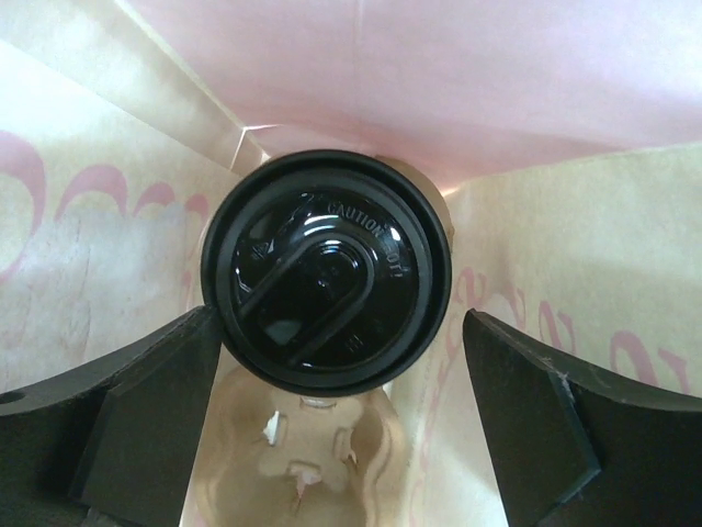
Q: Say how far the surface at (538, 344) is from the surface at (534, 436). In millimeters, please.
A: 24 mm
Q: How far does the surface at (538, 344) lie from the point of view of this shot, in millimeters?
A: 110 mm
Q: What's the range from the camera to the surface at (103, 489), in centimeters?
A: 7.8 cm
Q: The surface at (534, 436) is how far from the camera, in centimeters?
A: 9.6 cm
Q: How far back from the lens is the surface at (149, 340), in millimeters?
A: 108 mm
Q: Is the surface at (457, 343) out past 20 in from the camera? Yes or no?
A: no
